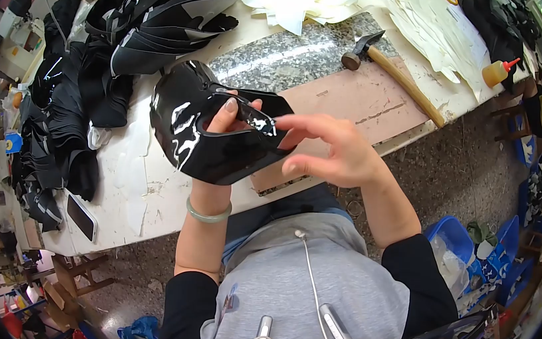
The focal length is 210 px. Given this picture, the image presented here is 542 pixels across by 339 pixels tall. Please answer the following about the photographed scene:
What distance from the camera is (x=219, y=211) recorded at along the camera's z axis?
284 millimetres

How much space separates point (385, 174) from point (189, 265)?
327 millimetres

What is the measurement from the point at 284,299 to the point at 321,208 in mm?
252

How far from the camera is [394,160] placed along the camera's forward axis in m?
1.023

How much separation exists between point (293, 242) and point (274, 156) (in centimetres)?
19.0

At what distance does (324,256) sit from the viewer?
28.3 cm

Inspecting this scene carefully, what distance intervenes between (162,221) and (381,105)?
0.490 m

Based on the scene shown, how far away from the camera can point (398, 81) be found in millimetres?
308

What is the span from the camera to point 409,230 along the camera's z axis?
26.5 cm

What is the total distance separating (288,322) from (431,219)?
4.293ft

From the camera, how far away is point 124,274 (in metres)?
1.126

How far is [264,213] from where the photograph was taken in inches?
19.14

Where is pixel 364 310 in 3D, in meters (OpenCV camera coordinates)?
(0.106, 0.163, 0.177)

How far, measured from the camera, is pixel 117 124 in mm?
379

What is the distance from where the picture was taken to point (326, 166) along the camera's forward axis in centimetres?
20.9

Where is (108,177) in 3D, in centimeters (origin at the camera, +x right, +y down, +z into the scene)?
(-40.3, 2.7, 39.3)

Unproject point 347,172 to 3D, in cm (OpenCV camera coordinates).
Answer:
(8.0, 0.4, 20.7)
